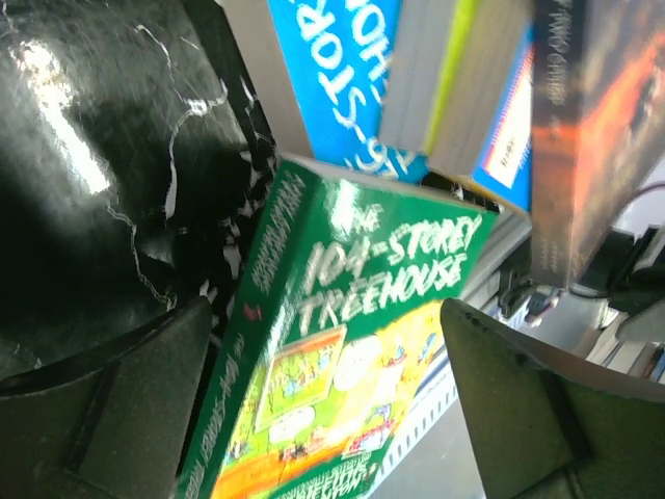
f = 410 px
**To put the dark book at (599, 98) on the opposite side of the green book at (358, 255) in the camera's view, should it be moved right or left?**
Left.

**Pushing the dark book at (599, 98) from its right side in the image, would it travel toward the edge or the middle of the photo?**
The middle.

